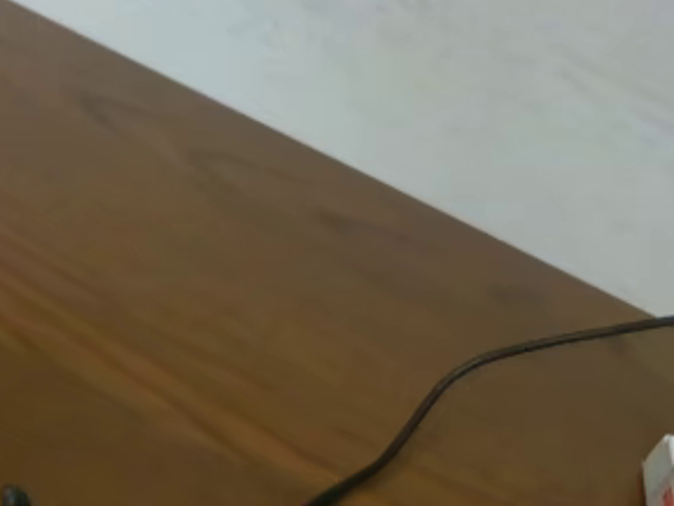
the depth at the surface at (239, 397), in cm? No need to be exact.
36
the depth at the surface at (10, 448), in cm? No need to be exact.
29
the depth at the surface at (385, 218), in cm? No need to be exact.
58
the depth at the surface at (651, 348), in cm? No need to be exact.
55
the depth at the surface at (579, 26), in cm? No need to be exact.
54
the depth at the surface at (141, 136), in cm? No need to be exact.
55
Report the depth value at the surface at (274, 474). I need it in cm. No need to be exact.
33
